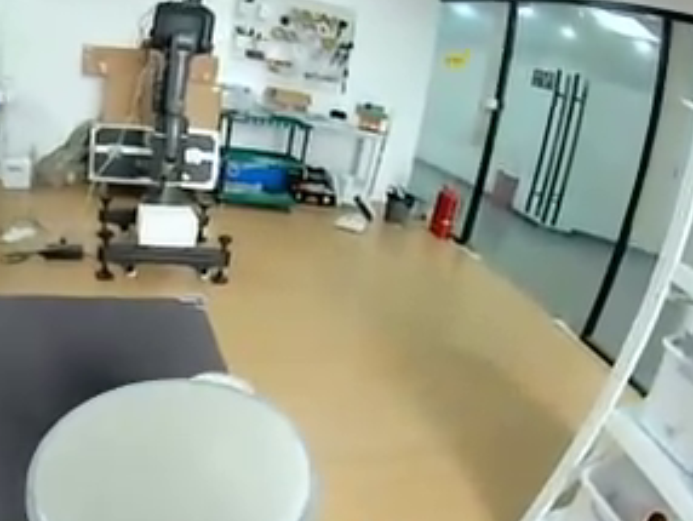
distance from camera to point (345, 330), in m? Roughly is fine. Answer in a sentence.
In camera coordinates, point (345, 330) has a depth of 2.5 m.
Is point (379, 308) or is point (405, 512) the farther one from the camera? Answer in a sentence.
Between point (379, 308) and point (405, 512), the object deeper in the scene is point (379, 308).
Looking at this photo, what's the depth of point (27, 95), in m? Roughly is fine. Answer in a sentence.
In this image, the depth of point (27, 95) is roughly 3.3 m.
